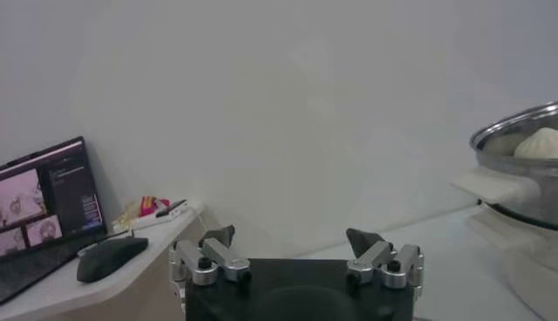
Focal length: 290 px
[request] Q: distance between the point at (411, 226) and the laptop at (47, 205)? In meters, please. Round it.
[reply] 0.90
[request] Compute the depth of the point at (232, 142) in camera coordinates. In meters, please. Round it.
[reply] 0.68
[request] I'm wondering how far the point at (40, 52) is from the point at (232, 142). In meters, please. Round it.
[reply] 0.52
